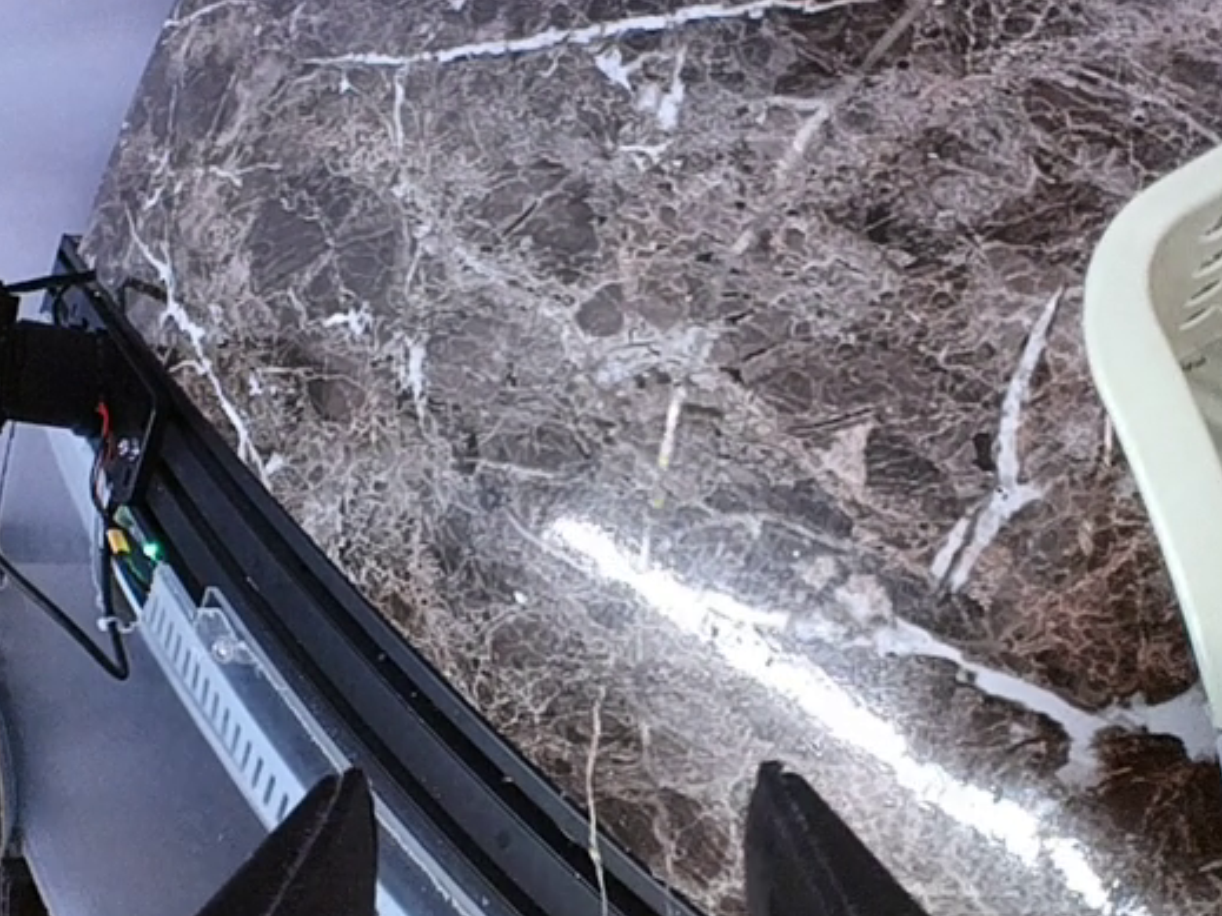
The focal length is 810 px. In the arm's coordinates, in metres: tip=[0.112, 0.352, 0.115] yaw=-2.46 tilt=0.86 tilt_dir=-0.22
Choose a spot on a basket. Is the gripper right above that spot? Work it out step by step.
Basket: pixel (1209, 276)
Where the gripper would land: (824, 690)
Offset right in the picture ≈ 0.088 m
Offset up in the picture ≈ 0.072 m
Picture right, in the arm's axes = (cos(yaw), sin(yaw)) = (cos(-2.46), sin(-2.46)) = (-0.777, -0.630)
Picture up, in the arm's axes = (-sin(yaw), cos(yaw)) = (0.630, -0.777)
Move = offset right * picture right + offset up * picture up = 0.088 * (-0.777, -0.630) + 0.072 * (0.630, -0.777) = (-0.023, -0.111) m
New position = tip + move = (0.112, 0.352) + (-0.023, -0.111) = (0.089, 0.241) m
Distance to move = sqrt((-0.023)^2 + (-0.111)^2) = 0.113 m
Lined up (within 0.02 m)? 0.113 >= 0.02, so no
